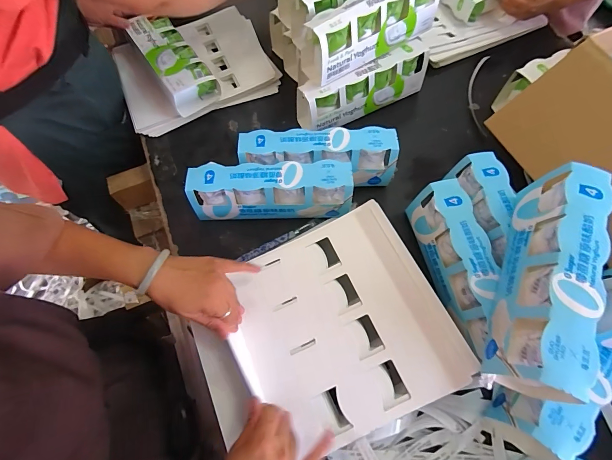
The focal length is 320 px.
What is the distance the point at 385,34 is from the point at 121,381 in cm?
68.3

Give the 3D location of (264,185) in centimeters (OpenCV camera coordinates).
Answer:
(-6.8, -7.2, 51.3)

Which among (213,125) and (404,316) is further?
(213,125)

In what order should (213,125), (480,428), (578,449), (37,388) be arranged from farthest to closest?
(213,125) → (480,428) → (578,449) → (37,388)

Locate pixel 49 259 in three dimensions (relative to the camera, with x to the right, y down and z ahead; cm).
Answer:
(-29.4, 3.4, 35.6)

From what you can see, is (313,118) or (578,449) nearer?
(578,449)

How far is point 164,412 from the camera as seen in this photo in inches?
17.40

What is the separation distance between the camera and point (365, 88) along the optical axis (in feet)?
2.048

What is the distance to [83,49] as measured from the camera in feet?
1.848

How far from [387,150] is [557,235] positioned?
261 millimetres

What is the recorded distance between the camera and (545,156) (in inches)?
22.09

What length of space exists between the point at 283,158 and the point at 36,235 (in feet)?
1.154

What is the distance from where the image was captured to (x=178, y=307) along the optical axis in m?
0.377

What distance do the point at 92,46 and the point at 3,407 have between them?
637mm

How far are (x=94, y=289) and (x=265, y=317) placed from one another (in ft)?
3.202

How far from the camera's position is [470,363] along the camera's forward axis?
419 millimetres

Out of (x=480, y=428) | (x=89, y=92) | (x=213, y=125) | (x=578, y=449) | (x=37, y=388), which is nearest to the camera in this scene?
(x=37, y=388)

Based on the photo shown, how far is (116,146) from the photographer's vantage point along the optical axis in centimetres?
68.2

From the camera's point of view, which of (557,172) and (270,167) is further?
(270,167)

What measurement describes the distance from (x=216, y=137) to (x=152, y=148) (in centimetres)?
13.1

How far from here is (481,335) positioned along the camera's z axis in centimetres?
45.1

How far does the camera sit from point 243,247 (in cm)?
57.6

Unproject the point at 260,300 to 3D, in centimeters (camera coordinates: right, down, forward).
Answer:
(-6.8, 10.4, 47.8)
